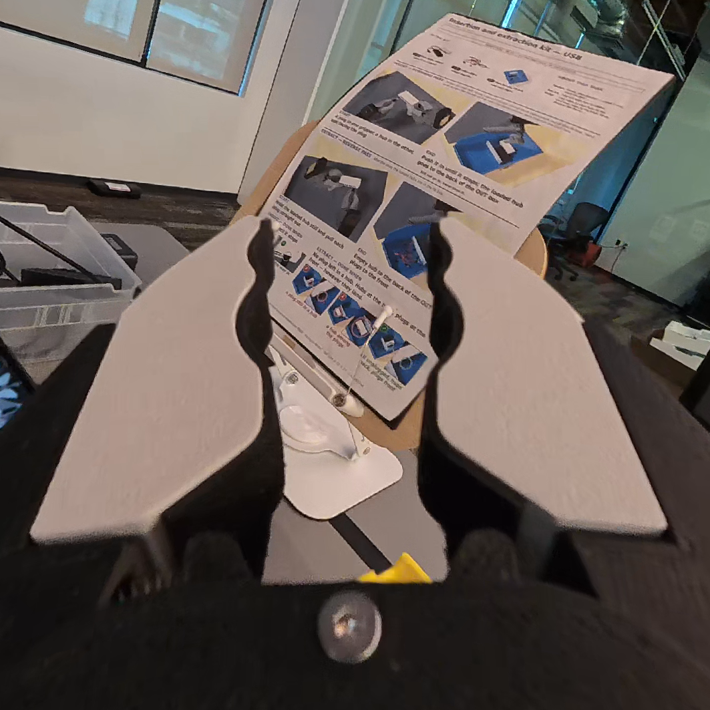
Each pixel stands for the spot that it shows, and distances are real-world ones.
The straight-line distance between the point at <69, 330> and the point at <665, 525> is 62.8 cm.
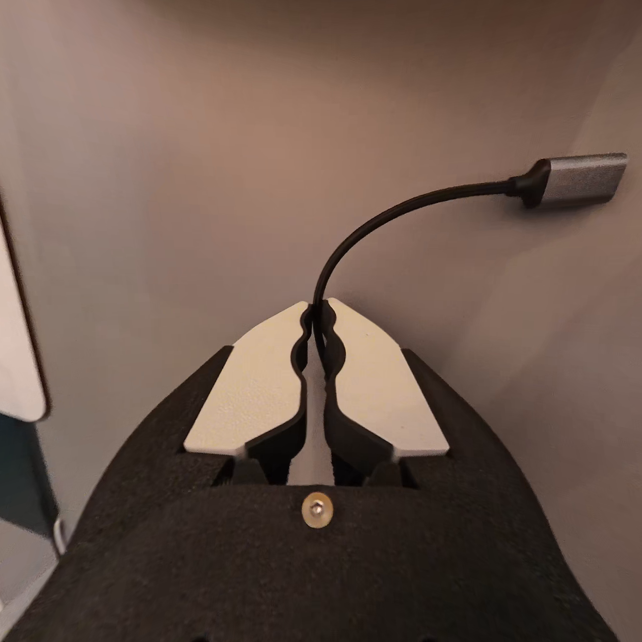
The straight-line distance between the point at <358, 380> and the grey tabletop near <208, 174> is 14.4 cm.
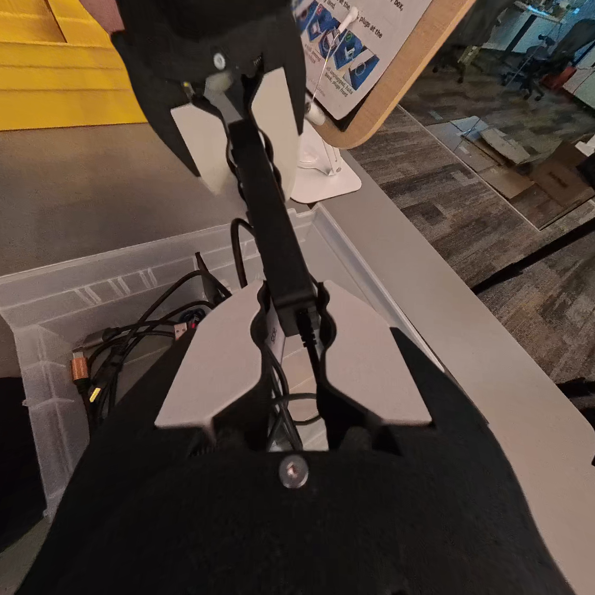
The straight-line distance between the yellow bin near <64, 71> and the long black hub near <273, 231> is 42.0 cm.
